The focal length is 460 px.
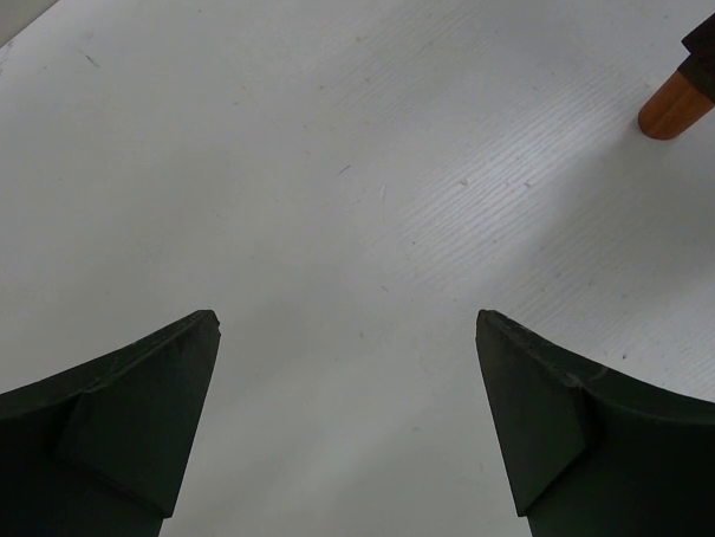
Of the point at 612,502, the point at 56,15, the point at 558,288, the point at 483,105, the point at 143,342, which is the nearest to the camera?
the point at 612,502

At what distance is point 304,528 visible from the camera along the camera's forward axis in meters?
0.293

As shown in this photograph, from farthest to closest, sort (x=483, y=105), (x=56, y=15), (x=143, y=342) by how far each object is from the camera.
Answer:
(x=56, y=15) → (x=483, y=105) → (x=143, y=342)

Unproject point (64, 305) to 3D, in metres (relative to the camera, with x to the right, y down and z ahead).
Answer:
(-0.217, 0.028, 0.341)

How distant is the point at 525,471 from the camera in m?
0.105

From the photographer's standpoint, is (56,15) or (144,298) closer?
(144,298)

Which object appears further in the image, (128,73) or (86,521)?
(128,73)

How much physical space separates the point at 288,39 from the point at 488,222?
0.655ft

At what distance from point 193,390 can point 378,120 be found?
245 mm

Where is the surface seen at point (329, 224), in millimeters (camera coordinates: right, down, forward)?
(-19, -30, 318)

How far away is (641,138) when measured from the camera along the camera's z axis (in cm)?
29.4

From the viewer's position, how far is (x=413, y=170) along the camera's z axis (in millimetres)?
314

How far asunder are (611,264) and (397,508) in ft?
0.665

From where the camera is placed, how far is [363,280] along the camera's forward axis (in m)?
0.309

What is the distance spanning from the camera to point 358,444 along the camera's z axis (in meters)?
0.295

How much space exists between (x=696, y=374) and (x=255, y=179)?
0.308 metres

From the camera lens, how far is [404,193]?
31.3 centimetres

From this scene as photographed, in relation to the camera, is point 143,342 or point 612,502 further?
point 143,342

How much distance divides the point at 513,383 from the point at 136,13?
40.4cm

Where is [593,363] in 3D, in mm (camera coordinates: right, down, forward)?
(50, 20, 96)

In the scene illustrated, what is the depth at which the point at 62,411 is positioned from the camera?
0.074 metres

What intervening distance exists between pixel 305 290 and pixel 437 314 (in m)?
0.090

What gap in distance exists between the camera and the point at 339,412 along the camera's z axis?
0.300m
